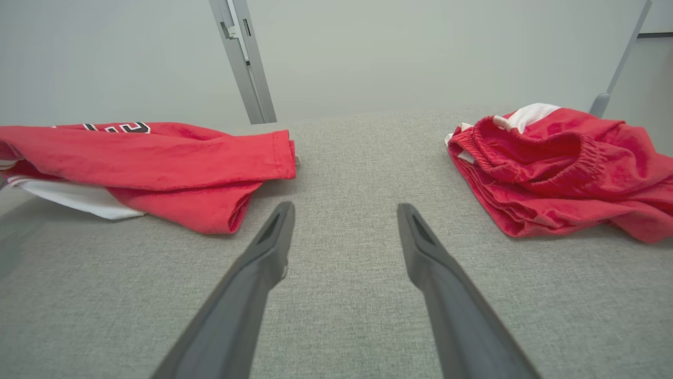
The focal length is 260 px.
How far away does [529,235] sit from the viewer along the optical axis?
0.636ft

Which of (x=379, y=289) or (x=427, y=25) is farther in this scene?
(x=427, y=25)

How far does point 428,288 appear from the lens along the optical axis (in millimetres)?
76

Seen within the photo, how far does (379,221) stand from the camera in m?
0.221

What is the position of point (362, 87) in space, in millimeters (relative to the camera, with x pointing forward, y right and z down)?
(693, 70, -272)

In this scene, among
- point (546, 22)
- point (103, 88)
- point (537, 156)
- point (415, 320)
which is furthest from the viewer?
point (103, 88)

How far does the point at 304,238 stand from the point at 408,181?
118 mm

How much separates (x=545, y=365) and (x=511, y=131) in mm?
185

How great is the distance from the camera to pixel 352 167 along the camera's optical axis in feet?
0.938

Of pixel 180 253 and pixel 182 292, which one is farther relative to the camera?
pixel 180 253

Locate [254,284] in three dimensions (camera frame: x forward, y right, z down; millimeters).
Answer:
(72, -22, 26)

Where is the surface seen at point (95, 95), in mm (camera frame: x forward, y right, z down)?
(680, -657, -256)

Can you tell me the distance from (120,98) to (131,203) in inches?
25.52

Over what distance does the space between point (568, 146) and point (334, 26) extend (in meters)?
0.566

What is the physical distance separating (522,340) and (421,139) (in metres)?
0.235

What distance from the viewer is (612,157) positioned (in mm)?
188

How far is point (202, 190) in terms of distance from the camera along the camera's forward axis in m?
0.237

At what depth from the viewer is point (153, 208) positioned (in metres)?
0.235

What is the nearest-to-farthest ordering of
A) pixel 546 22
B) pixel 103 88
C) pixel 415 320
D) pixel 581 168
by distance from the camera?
pixel 415 320
pixel 581 168
pixel 546 22
pixel 103 88

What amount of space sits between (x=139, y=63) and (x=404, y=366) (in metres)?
0.841

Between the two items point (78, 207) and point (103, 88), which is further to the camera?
point (103, 88)

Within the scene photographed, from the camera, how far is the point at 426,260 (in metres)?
0.078

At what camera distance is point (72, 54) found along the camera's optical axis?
24.16 inches
